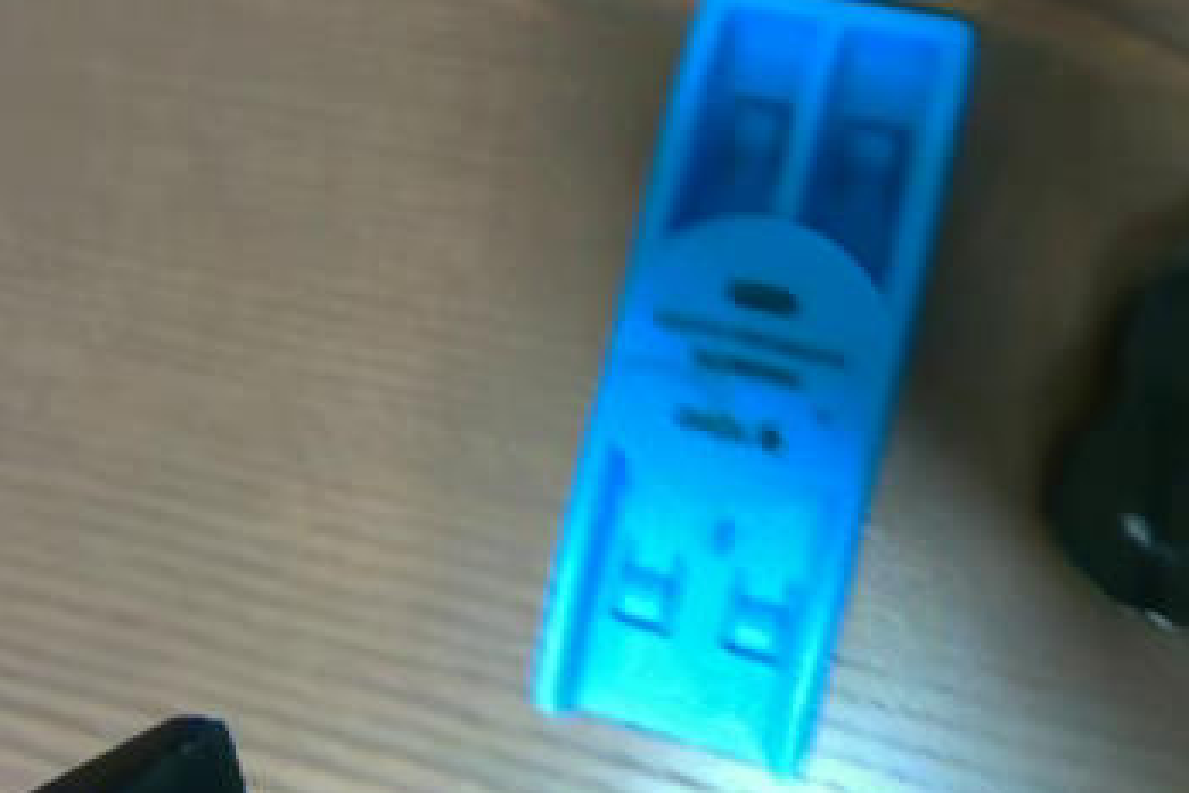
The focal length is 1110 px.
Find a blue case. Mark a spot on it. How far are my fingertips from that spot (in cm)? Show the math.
Where the fingertips would meet: at (731, 784), depth ≈ 9.5 cm
Blue case: at (821, 87), depth ≈ 20.5 cm
Forward = object depth − fingertip depth = 20.5 − 9.5 = 11.0 cm
Right of the fingertips ≈ 1.5 cm
Down from the fingertips ≈ -9.0 cm
Straight-line distance = √(forward² + right² + down²) = √(11.0² + 1.5² + (-9.0)²) = 14.3 cm
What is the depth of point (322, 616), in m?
0.235
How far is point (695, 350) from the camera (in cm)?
19.9
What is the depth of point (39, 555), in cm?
24.5
